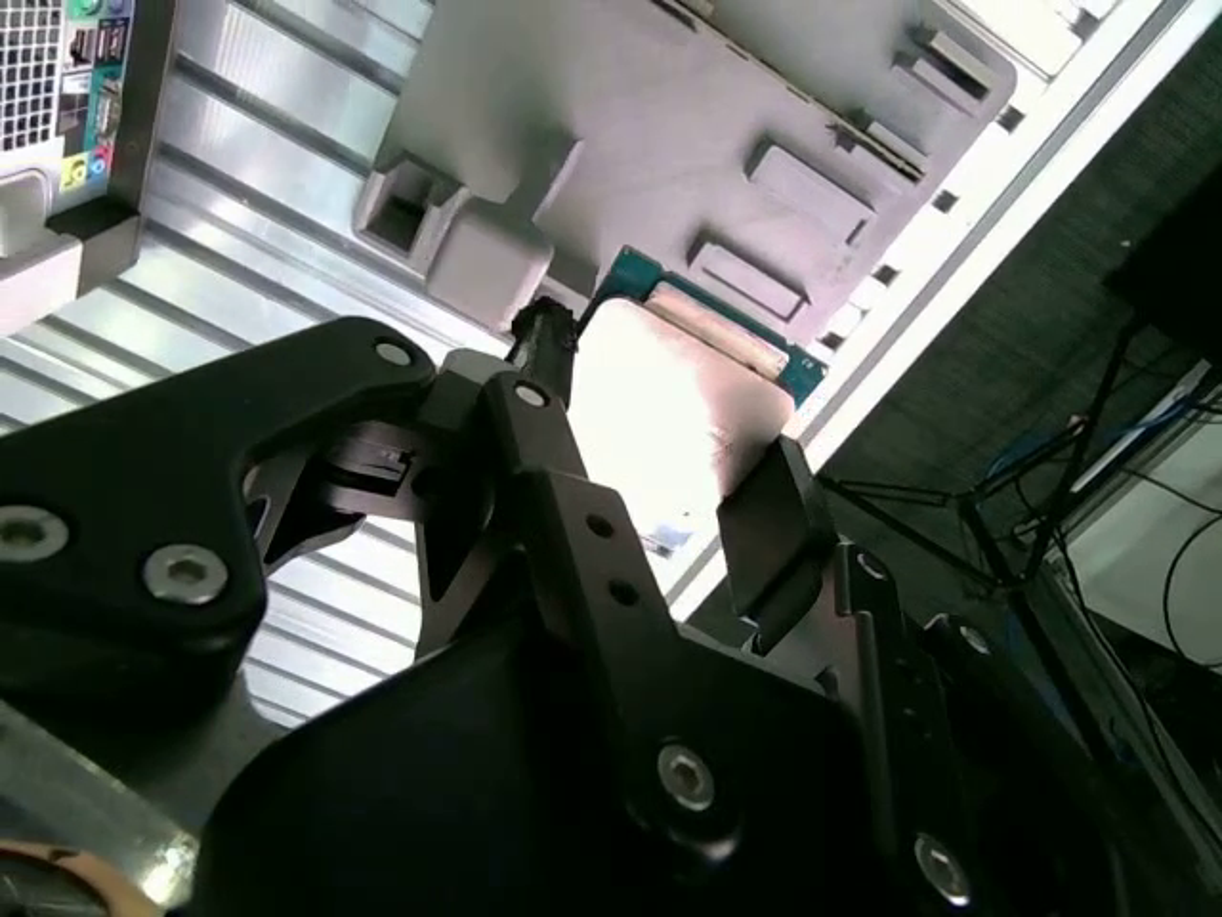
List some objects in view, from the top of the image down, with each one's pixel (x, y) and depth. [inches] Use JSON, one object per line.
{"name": "desktop computer", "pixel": [81, 81], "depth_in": 11.3}
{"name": "black metal stand", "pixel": [1011, 583], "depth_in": 42.2}

